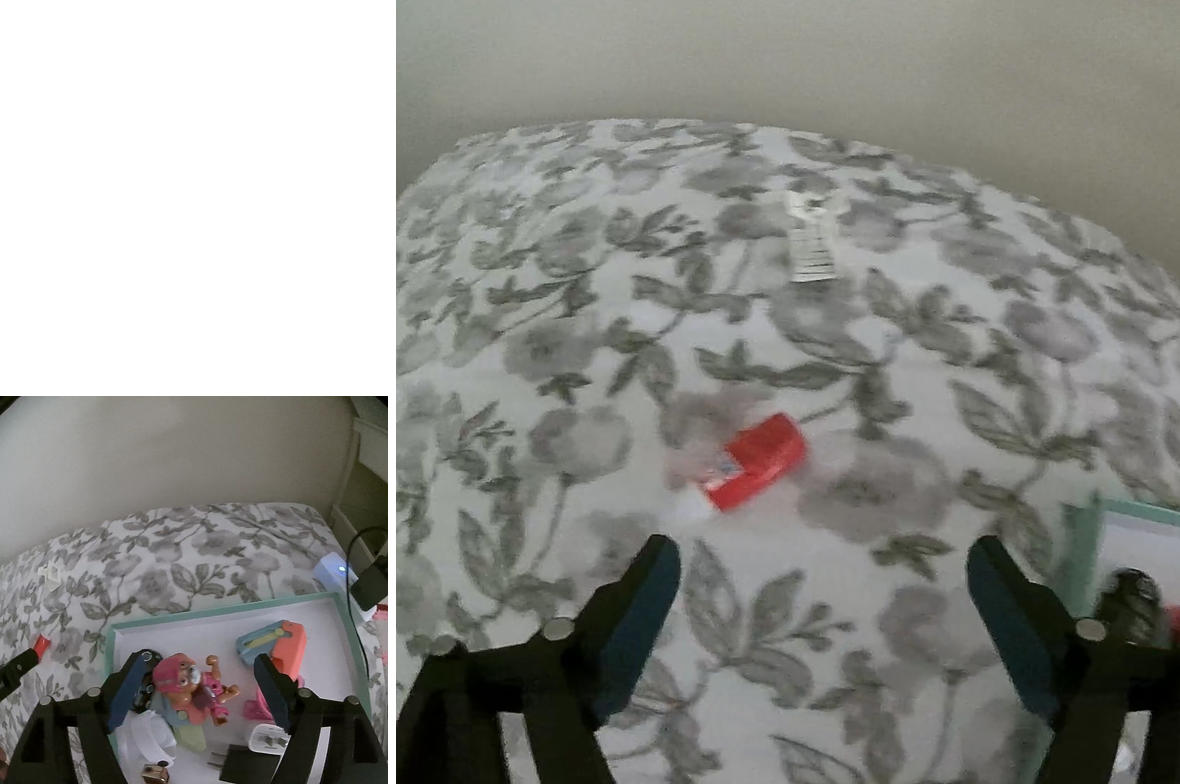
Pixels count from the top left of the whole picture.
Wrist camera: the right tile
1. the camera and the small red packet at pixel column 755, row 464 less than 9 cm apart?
No.
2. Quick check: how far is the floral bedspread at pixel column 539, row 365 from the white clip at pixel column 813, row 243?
A straight line from the floral bedspread at pixel column 539, row 365 to the white clip at pixel column 813, row 243 would be 18.7 cm long.
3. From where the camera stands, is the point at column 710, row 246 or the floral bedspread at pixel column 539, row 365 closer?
In the comparison between the point at column 710, row 246 and the floral bedspread at pixel column 539, row 365, the closer to the camera is the floral bedspread at pixel column 539, row 365.
